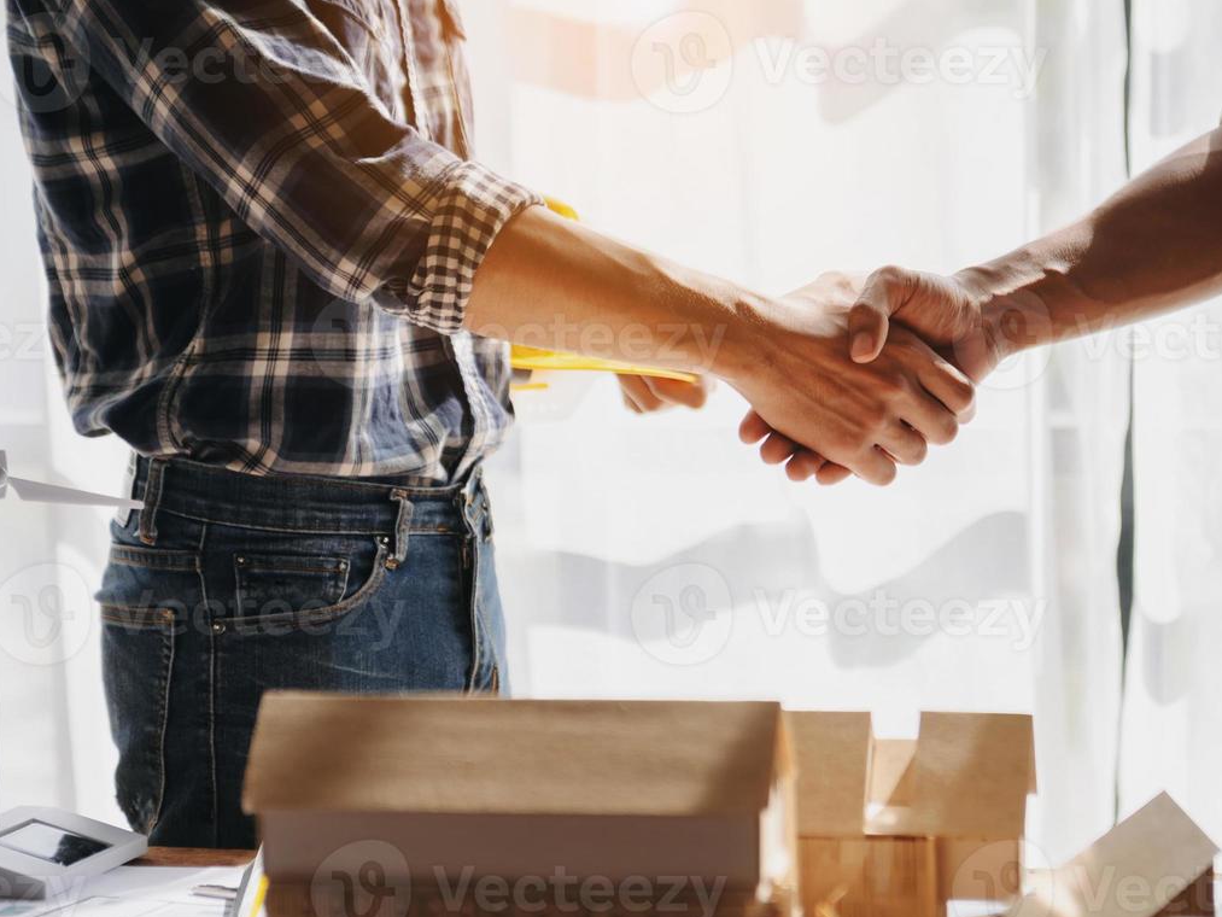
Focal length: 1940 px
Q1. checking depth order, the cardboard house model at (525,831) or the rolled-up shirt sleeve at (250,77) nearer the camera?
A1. The cardboard house model

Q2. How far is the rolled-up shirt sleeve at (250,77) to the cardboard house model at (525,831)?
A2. 61.0 cm

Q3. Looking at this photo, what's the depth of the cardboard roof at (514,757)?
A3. 88.3 cm

